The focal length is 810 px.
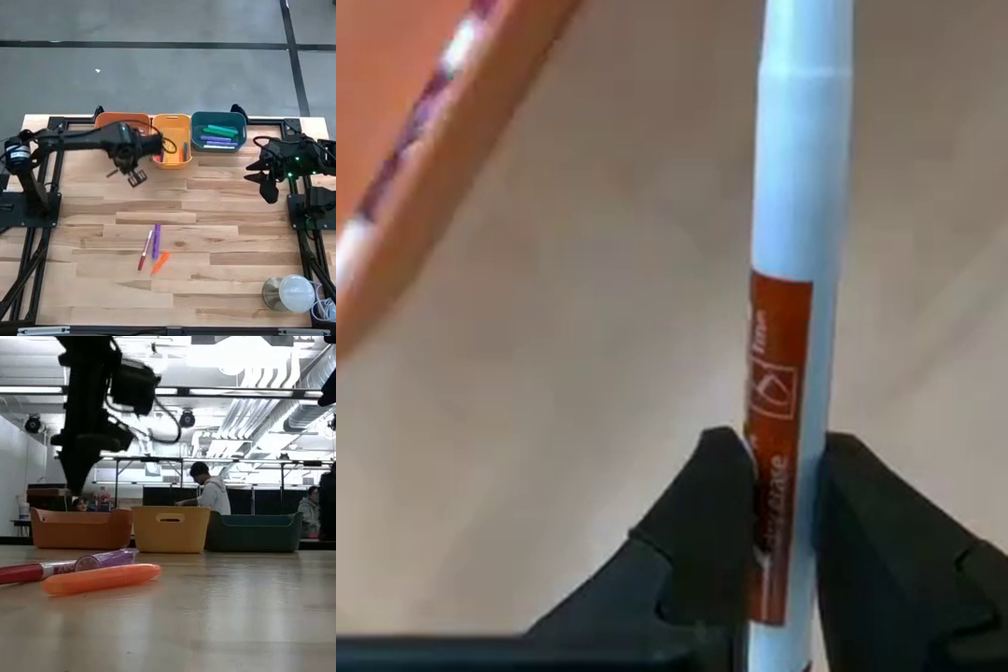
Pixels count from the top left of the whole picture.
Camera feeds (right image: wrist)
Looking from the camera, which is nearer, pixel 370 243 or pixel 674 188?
pixel 370 243

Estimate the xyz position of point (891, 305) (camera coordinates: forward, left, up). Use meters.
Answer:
(0.190, -0.052, 0.007)

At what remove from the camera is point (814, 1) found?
3.02 inches

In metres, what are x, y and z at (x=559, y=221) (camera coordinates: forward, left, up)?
(0.209, 0.028, 0.029)

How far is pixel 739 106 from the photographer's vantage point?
18.6 centimetres

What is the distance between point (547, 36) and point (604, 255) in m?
0.054

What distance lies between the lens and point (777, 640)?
3.80 inches

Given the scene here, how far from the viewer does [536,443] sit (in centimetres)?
23.2

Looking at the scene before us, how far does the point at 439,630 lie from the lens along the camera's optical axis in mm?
267

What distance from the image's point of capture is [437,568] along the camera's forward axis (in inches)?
10.18

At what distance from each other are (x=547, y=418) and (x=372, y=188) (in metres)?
0.076

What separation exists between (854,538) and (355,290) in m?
0.135

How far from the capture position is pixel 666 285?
0.206m

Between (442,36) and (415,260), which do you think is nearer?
(442,36)

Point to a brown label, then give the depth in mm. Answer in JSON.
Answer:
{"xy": [777, 416], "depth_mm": 91}

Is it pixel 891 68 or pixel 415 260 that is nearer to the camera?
pixel 891 68

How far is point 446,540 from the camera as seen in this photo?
25.4 centimetres

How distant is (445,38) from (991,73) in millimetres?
127
